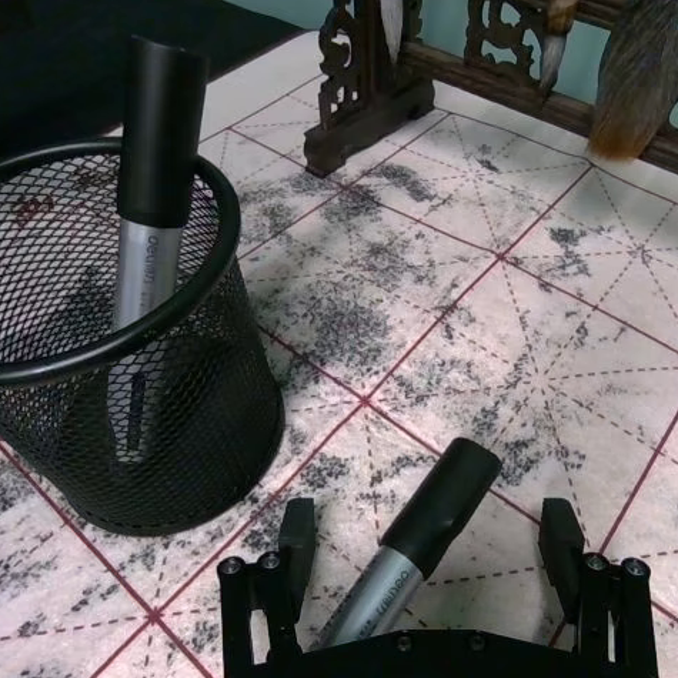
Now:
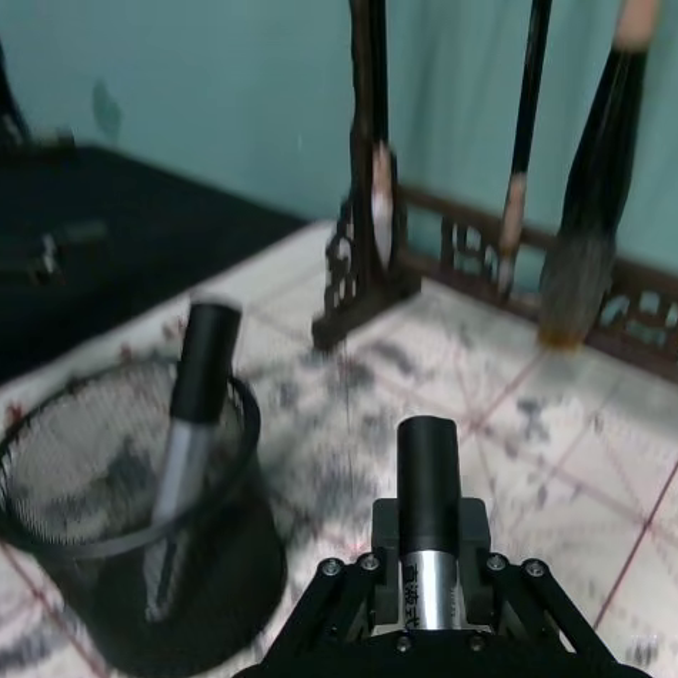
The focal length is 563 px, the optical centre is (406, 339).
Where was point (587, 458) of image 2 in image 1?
[634, 294]
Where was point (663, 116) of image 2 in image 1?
out of view
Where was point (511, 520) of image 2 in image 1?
[547, 360]
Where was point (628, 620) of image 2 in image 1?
out of view
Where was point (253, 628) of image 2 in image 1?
[247, 480]
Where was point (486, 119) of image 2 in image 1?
out of view
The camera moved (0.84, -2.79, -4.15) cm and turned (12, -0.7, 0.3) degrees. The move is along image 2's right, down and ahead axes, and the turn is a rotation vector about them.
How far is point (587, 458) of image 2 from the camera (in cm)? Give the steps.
In image 1: (634, 294)
Lens distortion: small
Without the rotation = (634, 294) rotated by (-12, 0.7, -0.3) degrees = (643, 411)
Parallax in x = 643 - 587 = 56 px
Pixels from centre = 643 - 406 = 237 px
Depth = (focal length * move right - pixels from centre * move ahead) / parallax = (563 * 0.84 - 237 * (-4.15)) / 56 = (472.92 - (-983.55)) / 56 = 1456.47 / 56 = 26.0 cm
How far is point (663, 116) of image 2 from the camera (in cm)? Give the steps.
In image 1: out of view, so can't triangulate
Depth ≈ 32.5 cm
